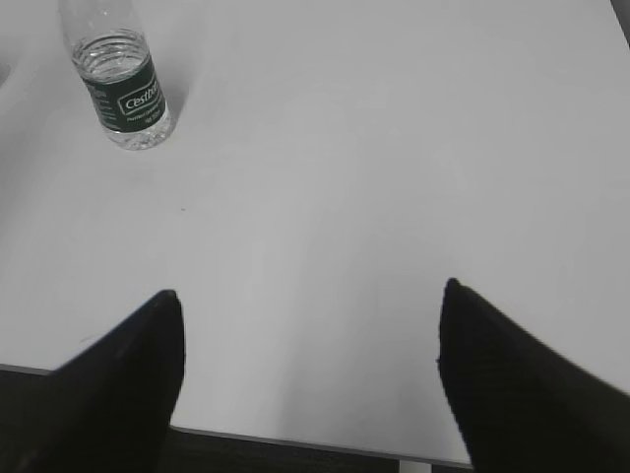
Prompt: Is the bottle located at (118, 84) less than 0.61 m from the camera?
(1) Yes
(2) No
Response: (1)

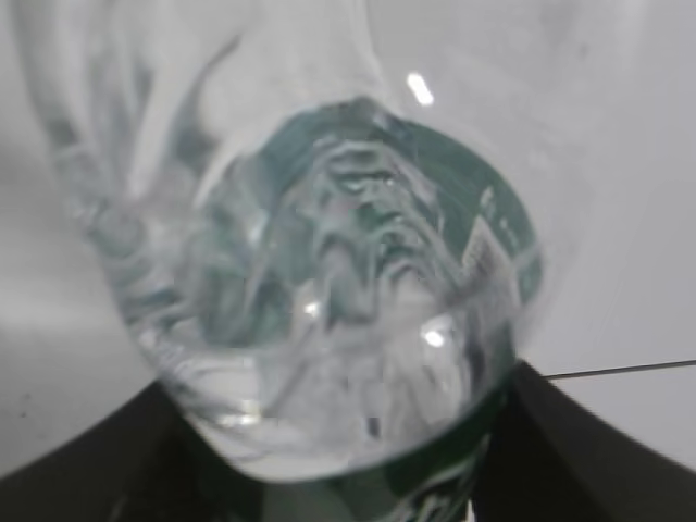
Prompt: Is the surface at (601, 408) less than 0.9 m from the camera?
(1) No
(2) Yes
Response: (2)

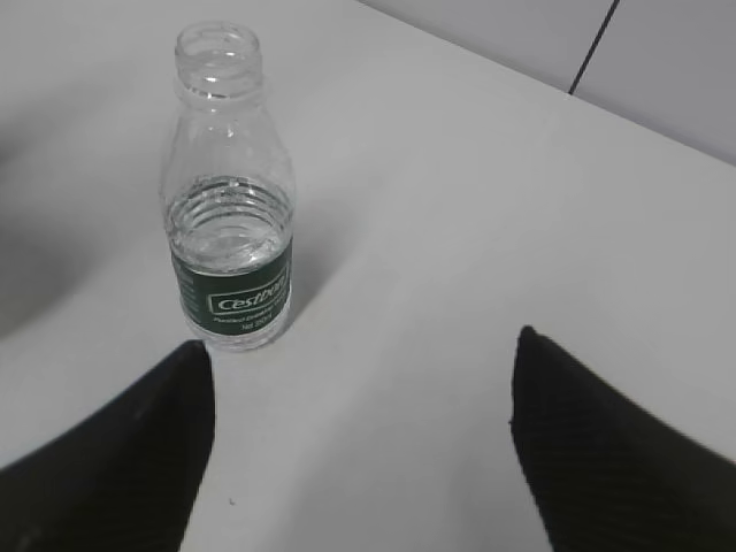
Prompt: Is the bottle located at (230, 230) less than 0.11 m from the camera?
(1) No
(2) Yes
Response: (1)

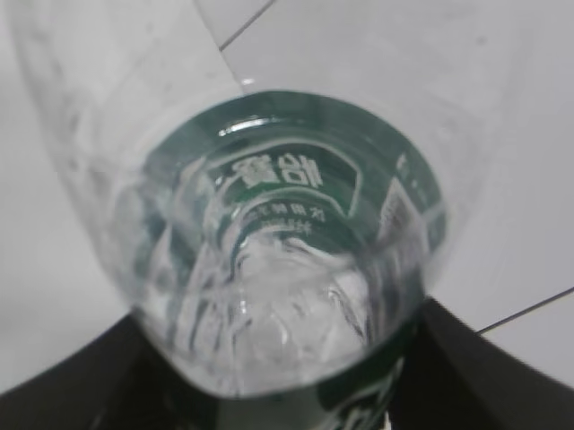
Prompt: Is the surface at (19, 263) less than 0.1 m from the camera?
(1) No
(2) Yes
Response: (1)

